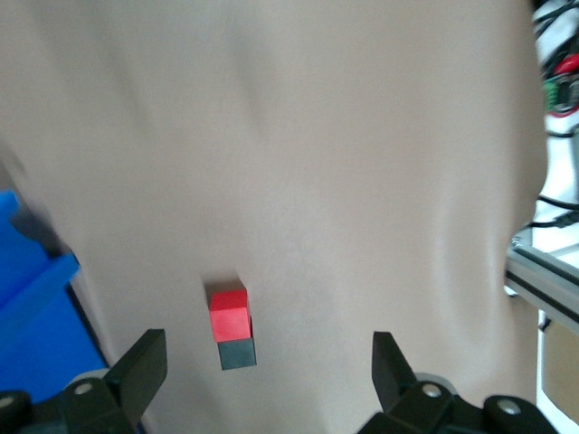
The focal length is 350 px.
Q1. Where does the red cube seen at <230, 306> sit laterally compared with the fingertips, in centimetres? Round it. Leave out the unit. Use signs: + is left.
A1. 5

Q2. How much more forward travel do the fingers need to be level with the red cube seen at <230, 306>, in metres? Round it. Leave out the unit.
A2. 0.17

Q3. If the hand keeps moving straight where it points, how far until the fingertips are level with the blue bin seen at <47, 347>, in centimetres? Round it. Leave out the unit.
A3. 17

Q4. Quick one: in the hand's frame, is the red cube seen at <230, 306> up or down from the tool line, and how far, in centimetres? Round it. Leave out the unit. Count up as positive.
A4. -3

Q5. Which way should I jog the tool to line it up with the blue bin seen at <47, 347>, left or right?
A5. left

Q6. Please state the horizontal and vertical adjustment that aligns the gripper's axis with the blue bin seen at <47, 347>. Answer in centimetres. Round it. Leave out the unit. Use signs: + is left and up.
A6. (23, -8)

